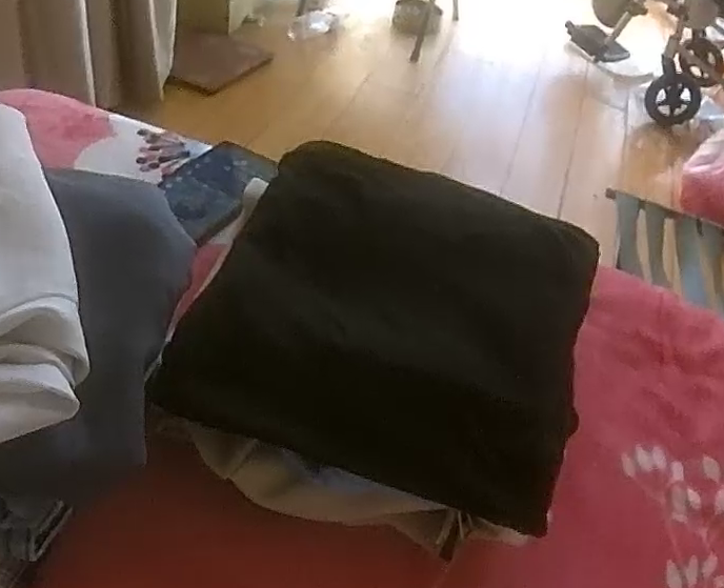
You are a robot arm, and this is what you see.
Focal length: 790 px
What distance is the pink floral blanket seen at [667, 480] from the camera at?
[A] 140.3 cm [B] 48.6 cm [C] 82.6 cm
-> B
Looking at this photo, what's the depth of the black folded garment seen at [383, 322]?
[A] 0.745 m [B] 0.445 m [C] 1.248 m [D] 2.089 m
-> B
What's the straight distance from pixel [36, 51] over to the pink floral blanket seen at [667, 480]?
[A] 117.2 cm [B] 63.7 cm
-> A
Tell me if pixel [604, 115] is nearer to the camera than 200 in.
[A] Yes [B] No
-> A
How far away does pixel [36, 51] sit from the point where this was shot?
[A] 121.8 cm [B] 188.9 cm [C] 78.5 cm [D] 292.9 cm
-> A
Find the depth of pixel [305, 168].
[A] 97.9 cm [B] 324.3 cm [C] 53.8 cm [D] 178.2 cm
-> C
